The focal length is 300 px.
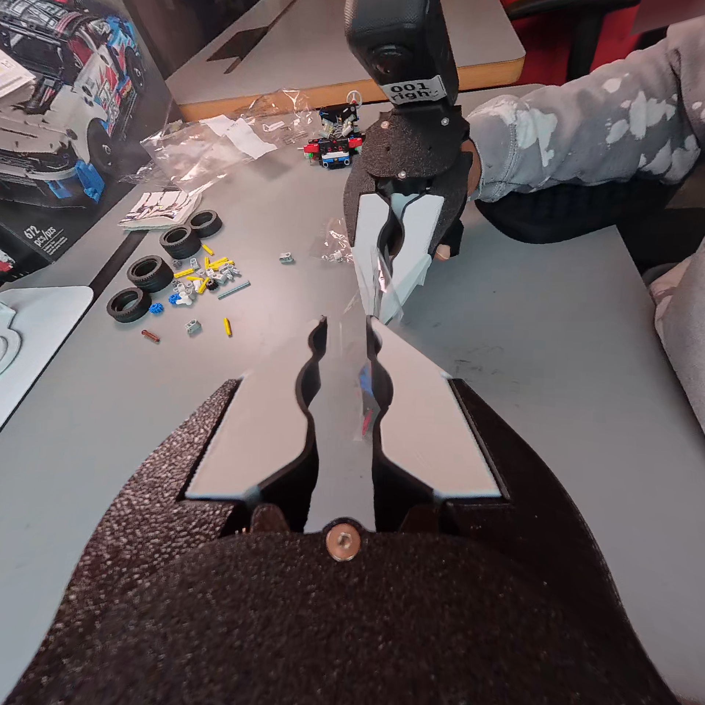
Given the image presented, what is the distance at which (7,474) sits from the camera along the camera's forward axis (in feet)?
0.835

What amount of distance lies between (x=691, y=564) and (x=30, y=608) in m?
0.409

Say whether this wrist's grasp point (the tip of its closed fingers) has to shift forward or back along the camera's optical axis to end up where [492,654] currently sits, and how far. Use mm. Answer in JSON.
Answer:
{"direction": "back", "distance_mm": 113}

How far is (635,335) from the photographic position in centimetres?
23.9

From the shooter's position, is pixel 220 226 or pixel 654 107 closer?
pixel 654 107

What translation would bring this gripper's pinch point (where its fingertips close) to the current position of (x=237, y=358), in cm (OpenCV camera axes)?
(-11.2, 2.0, 13.3)

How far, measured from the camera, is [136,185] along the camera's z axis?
1.668 ft

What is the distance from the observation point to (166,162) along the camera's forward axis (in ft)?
1.594

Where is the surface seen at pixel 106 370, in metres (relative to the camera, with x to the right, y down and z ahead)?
(-0.250, 0.018, 0.301)

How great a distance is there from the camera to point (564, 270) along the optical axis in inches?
11.16

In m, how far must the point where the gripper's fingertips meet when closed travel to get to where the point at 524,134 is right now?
0.256

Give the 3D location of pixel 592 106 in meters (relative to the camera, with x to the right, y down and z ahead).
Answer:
(0.212, -0.217, 0.261)

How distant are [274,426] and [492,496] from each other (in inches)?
2.13

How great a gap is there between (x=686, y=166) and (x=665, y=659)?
406mm

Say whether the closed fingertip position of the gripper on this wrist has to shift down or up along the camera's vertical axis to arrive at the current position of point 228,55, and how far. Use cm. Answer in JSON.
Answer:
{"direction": "up", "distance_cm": 72.0}

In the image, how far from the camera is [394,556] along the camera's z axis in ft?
0.164

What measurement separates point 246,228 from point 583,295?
39.1 centimetres

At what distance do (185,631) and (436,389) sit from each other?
7.6 centimetres

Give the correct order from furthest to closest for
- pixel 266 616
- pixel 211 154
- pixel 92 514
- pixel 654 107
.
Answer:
1. pixel 211 154
2. pixel 654 107
3. pixel 92 514
4. pixel 266 616

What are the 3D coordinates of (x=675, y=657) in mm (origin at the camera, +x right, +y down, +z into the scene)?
(160, 152, 147)

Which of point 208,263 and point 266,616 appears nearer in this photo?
point 266,616

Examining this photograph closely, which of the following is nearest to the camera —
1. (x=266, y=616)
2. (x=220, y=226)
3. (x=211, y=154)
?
(x=266, y=616)

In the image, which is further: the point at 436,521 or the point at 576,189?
the point at 576,189

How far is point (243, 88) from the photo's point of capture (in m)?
0.585

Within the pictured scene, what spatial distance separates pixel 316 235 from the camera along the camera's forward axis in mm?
367

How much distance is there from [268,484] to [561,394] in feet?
0.777

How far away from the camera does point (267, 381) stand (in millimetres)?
95
